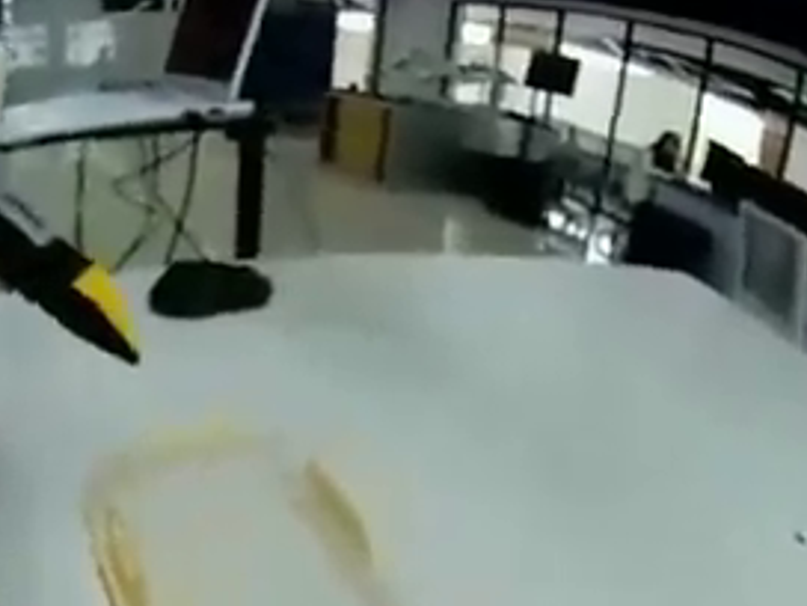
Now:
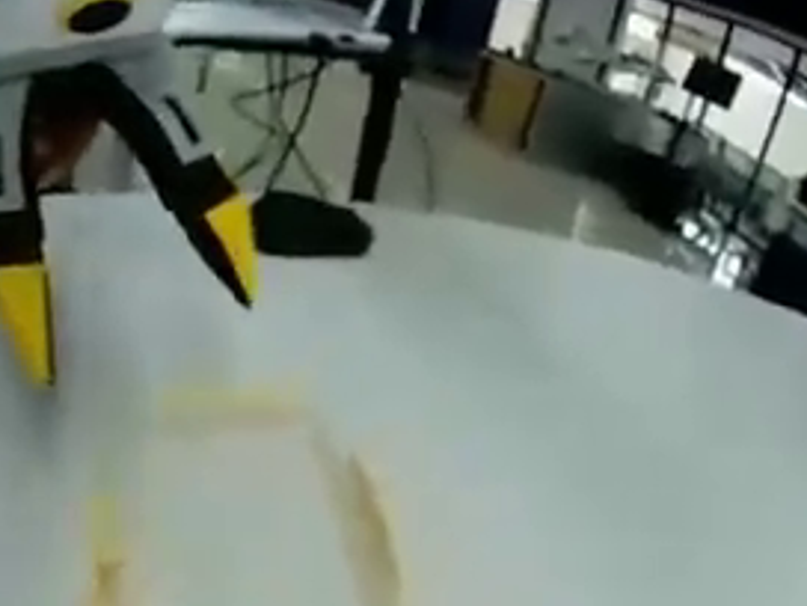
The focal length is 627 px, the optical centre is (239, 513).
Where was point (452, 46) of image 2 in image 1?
[298, 92]
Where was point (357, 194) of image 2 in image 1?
[241, 252]
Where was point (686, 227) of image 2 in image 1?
[552, 218]
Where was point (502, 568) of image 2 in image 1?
[450, 525]
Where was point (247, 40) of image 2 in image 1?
[121, 128]
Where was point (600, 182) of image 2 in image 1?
[462, 195]
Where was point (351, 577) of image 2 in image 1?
[328, 555]
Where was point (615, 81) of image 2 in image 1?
[459, 93]
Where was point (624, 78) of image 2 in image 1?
[467, 88]
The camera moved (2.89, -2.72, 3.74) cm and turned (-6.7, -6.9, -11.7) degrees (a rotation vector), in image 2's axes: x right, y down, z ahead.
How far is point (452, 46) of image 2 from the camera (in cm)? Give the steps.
Match in image 1: (298, 92)
Lens distortion: too large to triangulate
Depth by eye ~ 392.3 cm
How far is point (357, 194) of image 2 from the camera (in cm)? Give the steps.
Match in image 1: (241, 252)
Lens distortion: too large to triangulate
Depth by eye ~ 74.2 cm
